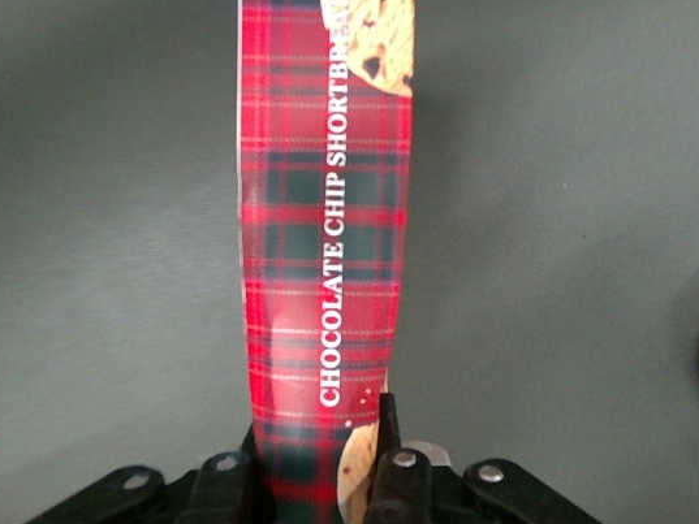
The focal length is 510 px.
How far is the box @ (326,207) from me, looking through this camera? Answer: Somewhere near 11.9 centimeters.
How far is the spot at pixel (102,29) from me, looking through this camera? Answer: Somewhere near 22.9 centimeters.
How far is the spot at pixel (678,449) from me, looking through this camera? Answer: Somewhere near 22.5 centimeters.
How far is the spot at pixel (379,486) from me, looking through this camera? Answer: Somewhere near 10.6 centimeters.
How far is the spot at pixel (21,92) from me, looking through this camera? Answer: Somewhere near 23.2 centimeters.
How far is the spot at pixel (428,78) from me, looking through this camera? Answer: Somewhere near 22.2 centimeters.
